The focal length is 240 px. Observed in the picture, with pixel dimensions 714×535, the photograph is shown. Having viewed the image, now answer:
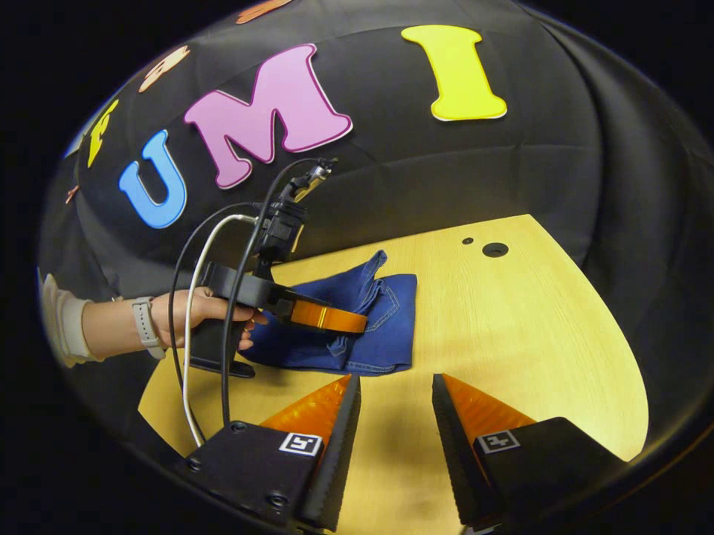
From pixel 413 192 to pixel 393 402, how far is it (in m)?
0.465

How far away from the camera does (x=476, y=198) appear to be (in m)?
0.478

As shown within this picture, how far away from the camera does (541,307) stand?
0.273 metres

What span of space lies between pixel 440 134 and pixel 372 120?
0.140 m

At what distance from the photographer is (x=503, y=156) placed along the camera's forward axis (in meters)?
0.384

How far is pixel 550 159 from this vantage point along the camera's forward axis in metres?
0.345

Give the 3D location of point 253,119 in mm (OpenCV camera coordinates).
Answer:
(-240, -367, 390)

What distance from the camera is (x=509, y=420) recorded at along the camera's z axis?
0.070 m

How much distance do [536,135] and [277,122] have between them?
55.3 cm

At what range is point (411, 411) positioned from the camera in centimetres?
23.8

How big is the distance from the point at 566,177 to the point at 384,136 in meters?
0.437

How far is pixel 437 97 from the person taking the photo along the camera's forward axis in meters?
0.326

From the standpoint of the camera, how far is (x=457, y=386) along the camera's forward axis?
4.66 inches

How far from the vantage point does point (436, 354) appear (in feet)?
0.976

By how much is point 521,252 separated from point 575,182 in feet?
0.923

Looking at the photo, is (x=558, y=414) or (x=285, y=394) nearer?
(x=558, y=414)

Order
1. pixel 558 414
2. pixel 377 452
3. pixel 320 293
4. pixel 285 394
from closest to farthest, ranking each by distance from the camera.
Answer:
1. pixel 558 414
2. pixel 377 452
3. pixel 285 394
4. pixel 320 293

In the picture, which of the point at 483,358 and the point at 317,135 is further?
the point at 317,135

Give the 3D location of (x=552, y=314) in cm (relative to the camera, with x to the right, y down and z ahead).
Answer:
(28.2, 7.8, 25.3)

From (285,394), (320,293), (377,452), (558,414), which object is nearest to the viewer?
(558,414)

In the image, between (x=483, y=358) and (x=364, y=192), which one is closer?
(x=483, y=358)

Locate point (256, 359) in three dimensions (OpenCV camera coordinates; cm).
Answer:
(-19.8, 19.5, 39.7)

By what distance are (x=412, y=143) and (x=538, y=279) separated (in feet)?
1.251
